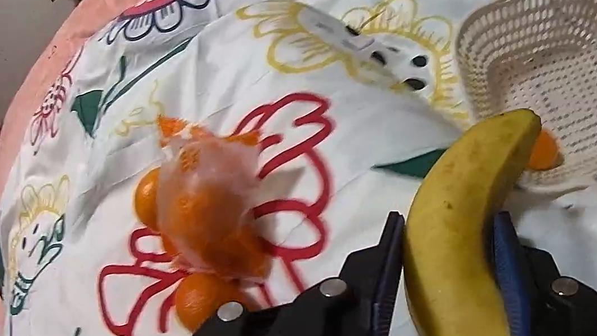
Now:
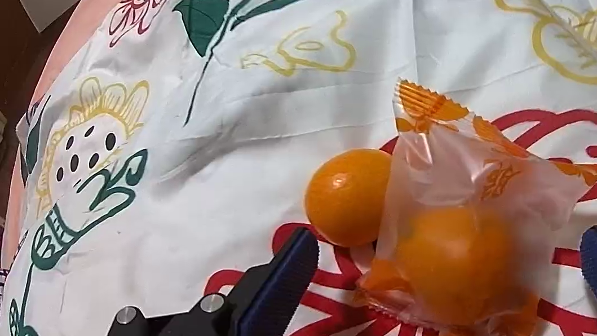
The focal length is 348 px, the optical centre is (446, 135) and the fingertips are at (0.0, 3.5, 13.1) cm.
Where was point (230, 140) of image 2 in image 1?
[103, 188]
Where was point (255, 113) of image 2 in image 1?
[112, 166]
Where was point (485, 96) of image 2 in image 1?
[235, 107]
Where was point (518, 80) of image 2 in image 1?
[256, 87]
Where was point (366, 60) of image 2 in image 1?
[170, 108]
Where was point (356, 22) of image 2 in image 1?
[164, 84]
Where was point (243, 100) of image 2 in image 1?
[104, 160]
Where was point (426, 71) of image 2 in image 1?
[202, 104]
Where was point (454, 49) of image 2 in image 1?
[221, 81]
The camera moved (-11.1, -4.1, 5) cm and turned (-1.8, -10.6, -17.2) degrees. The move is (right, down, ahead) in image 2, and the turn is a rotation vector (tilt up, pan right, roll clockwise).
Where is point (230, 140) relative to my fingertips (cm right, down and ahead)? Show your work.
In image 1: (103, 188)
Lens distortion: too large to triangulate
Depth: about 15.2 cm
Right of the camera: about -11.0 cm
Down from the camera: about 0.3 cm
From the fingertips = (right, down, depth) - fingertips = (-11.0, 0.3, 15.2) - (0.0, 3.5, 13.1) = (-11.0, -3.2, 2.1) cm
Between the fingers? no
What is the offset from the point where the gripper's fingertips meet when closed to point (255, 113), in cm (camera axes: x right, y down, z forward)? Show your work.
In image 1: (112, 166)
Lens distortion: too large to triangulate
Depth: about 15.7 cm
Right of the camera: about -9.7 cm
Down from the camera: about -1.1 cm
From the fingertips = (right, down, depth) - fingertips = (-9.7, -1.1, 15.7) - (0.0, 3.5, 13.1) = (-9.7, -4.6, 2.6) cm
Between the fingers? no
